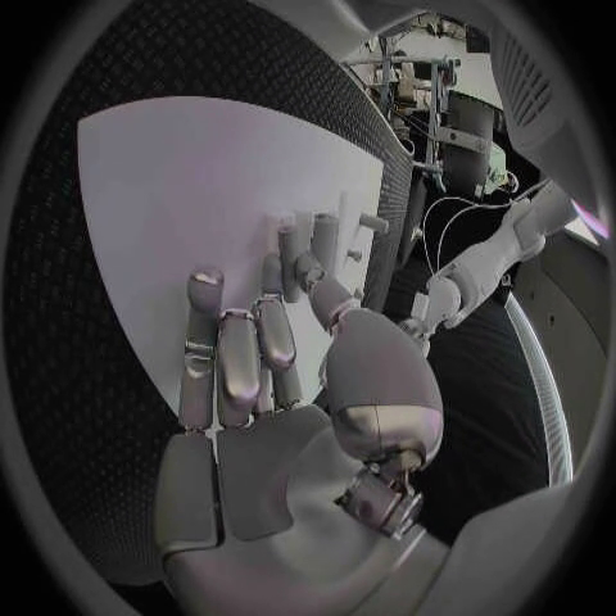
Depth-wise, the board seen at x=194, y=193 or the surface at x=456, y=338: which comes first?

the board seen at x=194, y=193

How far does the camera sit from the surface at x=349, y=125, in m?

0.162 m

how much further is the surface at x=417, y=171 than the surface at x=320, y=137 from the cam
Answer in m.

0.867 m

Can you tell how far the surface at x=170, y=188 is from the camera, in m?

0.067 m

